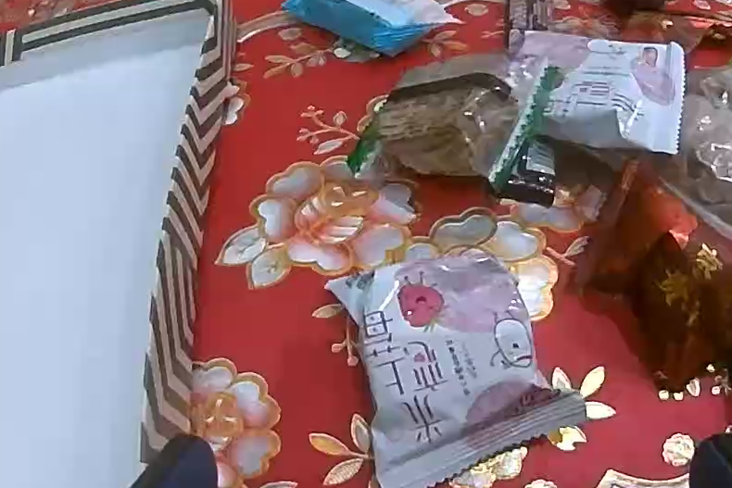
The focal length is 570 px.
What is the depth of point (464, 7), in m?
0.284
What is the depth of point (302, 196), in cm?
21.5
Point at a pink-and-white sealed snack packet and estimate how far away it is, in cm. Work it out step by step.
Location: (452, 369)
Endpoints: (401, 263), (487, 458)
Size in pixels = sqrt((487 - 401)^2 + (458 - 263)^2) = 213 px
True size ≈ 6.5 cm
Distance = focal length * true size / size in pixels = 570 * 6.5 / 213 = 17.4 cm
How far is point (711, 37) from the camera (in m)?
0.277
